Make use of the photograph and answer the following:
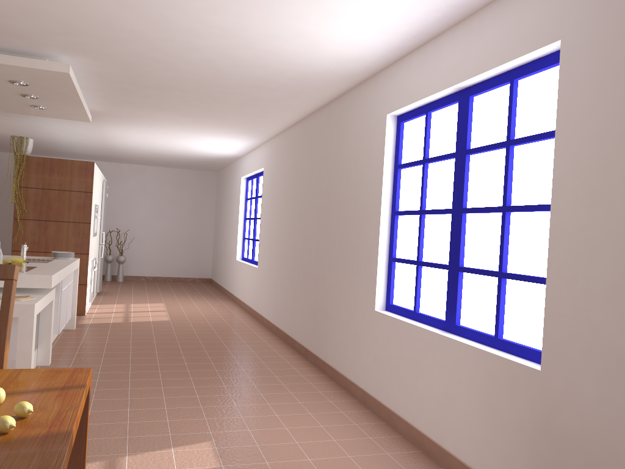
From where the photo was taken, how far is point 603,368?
2.03 m

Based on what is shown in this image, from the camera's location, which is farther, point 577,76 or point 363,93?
point 363,93

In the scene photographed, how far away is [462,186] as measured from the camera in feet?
10.3

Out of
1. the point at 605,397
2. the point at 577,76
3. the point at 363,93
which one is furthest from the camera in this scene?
the point at 363,93

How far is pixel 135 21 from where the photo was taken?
11.1 feet

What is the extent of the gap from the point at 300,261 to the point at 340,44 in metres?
2.71

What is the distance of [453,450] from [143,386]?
2382 mm

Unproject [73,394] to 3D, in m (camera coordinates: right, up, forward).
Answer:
(-0.69, -0.46, 1.55)

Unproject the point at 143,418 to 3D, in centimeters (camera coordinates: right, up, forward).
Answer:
(-107, -117, 345)

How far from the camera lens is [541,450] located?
2.31 meters

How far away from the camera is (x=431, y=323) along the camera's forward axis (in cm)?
336

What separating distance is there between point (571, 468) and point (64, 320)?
480 cm

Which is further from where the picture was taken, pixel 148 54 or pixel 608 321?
pixel 148 54

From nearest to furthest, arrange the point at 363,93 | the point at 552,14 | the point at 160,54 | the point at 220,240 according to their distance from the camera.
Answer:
the point at 552,14
the point at 160,54
the point at 363,93
the point at 220,240

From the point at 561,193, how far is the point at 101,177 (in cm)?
756

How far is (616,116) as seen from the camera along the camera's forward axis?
6.69 feet

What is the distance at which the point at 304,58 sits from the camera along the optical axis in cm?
391

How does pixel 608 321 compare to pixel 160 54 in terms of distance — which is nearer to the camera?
pixel 608 321

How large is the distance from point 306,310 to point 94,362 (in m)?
2.02

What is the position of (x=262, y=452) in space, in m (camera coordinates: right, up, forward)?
(-0.28, -1.22, 3.04)

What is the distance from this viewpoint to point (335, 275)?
4748 millimetres

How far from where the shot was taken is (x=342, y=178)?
474cm

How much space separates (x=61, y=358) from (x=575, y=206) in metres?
4.36
